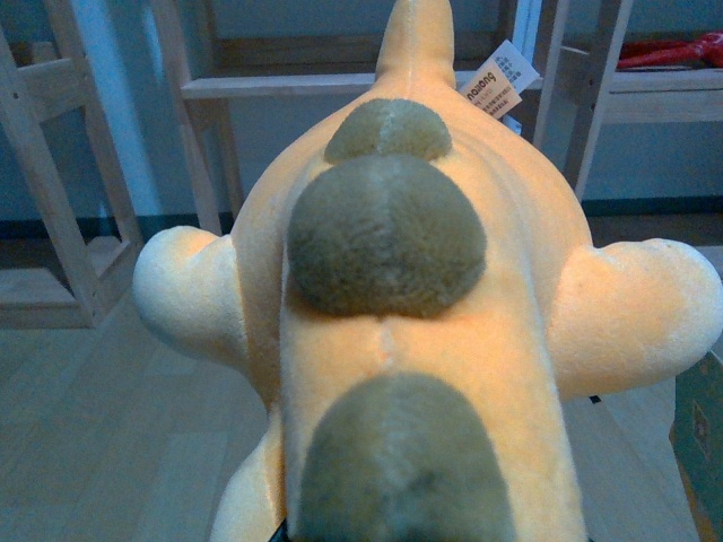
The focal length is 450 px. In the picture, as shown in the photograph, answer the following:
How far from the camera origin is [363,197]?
2.48 inches

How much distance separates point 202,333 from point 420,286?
88 mm

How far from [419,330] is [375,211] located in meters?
0.018

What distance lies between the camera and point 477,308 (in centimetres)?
6.9

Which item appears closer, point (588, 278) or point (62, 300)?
point (588, 278)

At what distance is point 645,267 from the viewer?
0.125 m

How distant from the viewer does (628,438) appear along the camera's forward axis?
721mm

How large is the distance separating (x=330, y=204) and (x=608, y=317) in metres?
0.091

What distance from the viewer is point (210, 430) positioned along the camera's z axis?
2.443 ft

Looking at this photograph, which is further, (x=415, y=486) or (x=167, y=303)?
(x=167, y=303)

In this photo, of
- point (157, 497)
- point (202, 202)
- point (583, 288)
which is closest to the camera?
point (583, 288)

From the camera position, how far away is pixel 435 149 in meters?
0.079

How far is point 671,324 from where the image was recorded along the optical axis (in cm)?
11.7

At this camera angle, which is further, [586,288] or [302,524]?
[586,288]

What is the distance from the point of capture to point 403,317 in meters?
0.065

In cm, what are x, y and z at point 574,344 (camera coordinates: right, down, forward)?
(5.7, 1.8, 11.9)

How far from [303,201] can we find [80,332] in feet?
3.576

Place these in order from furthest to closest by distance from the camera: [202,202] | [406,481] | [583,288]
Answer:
[202,202], [583,288], [406,481]

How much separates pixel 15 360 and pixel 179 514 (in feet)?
1.778

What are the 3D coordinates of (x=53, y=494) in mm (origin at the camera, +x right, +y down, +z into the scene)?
(-453, 321, 655)

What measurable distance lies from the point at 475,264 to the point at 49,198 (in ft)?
3.535

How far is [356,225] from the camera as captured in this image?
6.2cm

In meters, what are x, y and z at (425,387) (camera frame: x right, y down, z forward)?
(0.009, 0.015, 0.061)
